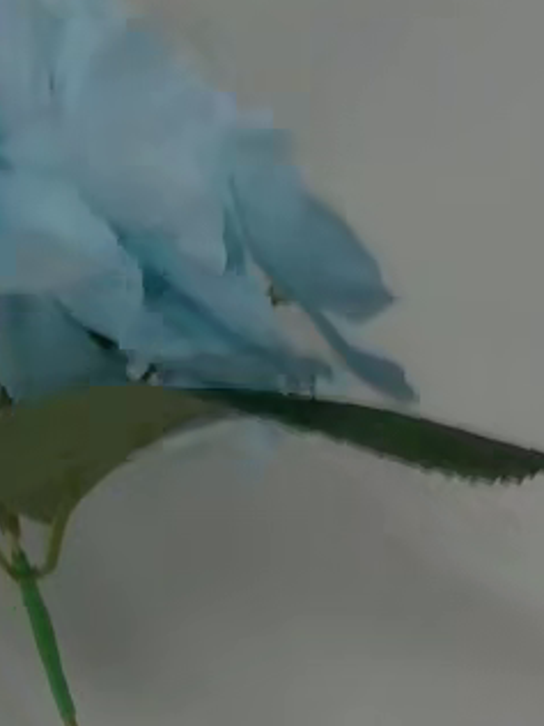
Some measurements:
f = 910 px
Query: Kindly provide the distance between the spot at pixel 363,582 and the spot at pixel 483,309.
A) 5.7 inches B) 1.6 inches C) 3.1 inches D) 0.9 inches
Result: C) 3.1 inches
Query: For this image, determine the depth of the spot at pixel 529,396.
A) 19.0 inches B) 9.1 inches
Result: B) 9.1 inches
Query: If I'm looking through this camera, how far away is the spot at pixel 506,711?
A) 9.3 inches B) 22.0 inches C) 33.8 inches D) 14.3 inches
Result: A) 9.3 inches
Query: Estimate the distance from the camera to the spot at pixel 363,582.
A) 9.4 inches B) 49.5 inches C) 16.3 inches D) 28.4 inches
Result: A) 9.4 inches
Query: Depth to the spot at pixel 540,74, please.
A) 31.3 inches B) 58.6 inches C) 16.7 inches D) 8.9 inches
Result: D) 8.9 inches
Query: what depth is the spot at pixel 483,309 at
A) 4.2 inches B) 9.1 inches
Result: B) 9.1 inches
